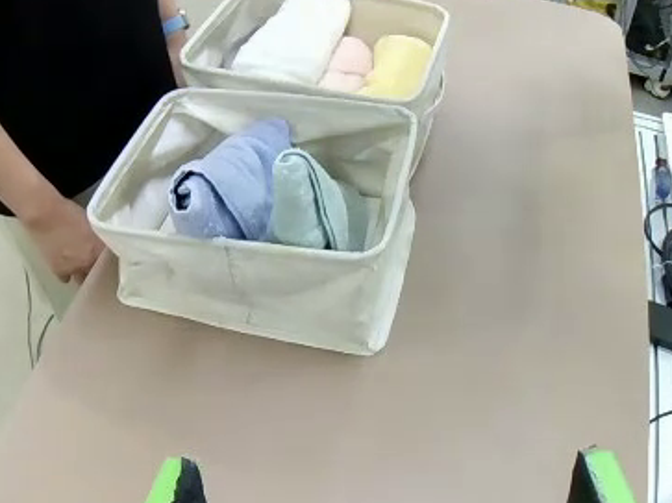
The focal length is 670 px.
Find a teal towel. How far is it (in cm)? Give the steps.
Pixel: (319, 213)
Edges: (317, 249), (322, 168)
Apparent size = √((322 - 317)² + (249 - 168)²) = 81 px
True size ≈ 6.8 cm
Depth = focal length · true size / apparent size = 670 · 6.8 / 81 = 56.2 cm
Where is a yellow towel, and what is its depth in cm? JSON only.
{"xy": [400, 56], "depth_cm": 79.4}
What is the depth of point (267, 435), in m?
0.58
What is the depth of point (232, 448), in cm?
56.9
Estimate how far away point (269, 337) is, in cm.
64.2
